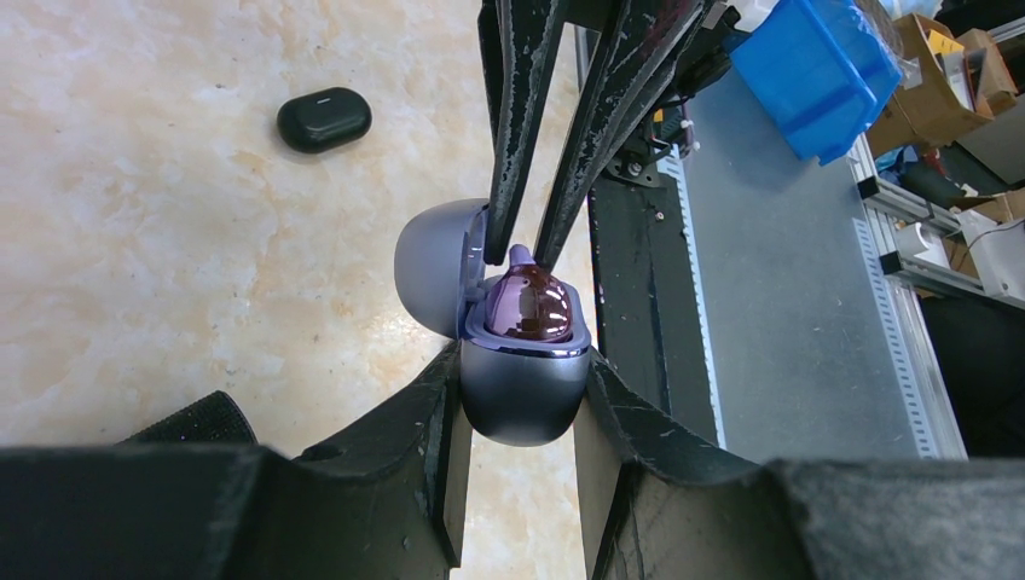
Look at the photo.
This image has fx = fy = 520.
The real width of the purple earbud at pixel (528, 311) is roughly 16 millimetres.
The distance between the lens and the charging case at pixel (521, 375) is 100 millimetres.
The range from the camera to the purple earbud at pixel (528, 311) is 106 millimetres.
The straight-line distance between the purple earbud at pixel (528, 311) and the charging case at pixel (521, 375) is 13 millimetres.
